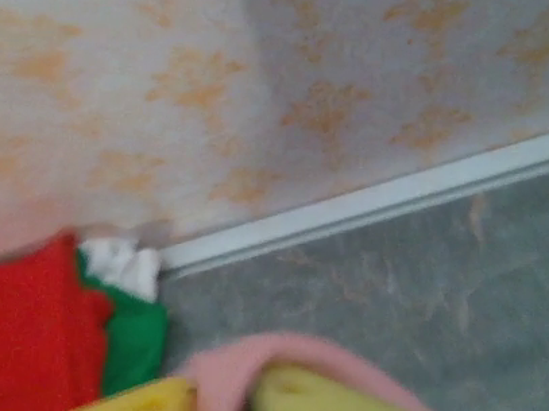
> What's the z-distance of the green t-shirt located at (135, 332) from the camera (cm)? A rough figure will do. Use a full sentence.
In camera coordinates, the green t-shirt located at (135, 332) has a depth of 38 centimetres.
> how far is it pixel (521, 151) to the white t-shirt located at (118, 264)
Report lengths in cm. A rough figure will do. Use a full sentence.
Going straight from pixel (521, 151) to the white t-shirt located at (118, 264) covers 33 centimetres.
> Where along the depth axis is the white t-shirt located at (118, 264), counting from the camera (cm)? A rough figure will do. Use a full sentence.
Relative to the camera, the white t-shirt located at (118, 264) sits at a depth of 41 centimetres.
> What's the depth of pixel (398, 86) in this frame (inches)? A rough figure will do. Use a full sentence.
The range from the camera to pixel (398, 86) is 14 inches.
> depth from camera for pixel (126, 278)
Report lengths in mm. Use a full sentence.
Pixel (126, 278) appears at a camera distance of 410 millimetres.
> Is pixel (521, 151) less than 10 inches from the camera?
no
